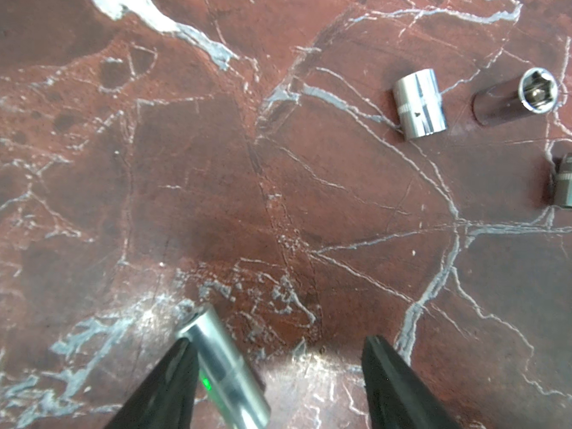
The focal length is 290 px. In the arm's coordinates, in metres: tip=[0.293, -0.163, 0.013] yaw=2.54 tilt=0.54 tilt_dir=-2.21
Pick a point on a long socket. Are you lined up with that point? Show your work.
Long socket: pixel (225, 374)
Spot straight below the gripper: (278, 340)
Gap right in the picture: about -0.017 m
Gap up in the picture: about -0.004 m
Picture right, in the arm's axes = (cos(yaw), sin(yaw)) = (cos(2.54), sin(2.54)) = (-0.824, 0.566)
Picture up, in the arm's axes = (-sin(yaw), cos(yaw)) = (-0.566, -0.824)
Move = gap right * picture right + gap up * picture up = -0.017 * (-0.824, 0.566) + (-0.004) * (-0.566, -0.824) = (0.016, -0.006) m
Target = tip + move = (0.293, -0.163) + (0.016, -0.006) = (0.309, -0.169) m
Length of the move = sqrt(0.016^2 + (-0.006)^2) = 0.017 m
Lined up (within 0.02 m)? 0.017 < 0.02, so yes
